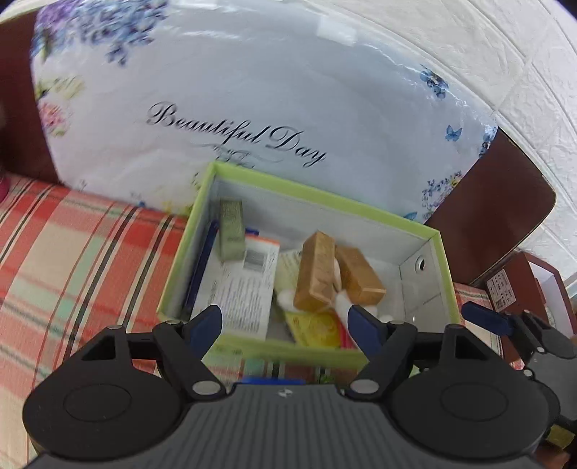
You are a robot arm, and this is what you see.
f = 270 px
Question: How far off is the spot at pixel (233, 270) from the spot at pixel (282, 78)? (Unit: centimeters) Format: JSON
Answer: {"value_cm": 17}

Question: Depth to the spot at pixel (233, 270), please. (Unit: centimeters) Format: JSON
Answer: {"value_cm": 24}

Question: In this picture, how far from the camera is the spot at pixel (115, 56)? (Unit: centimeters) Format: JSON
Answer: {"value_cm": 15}

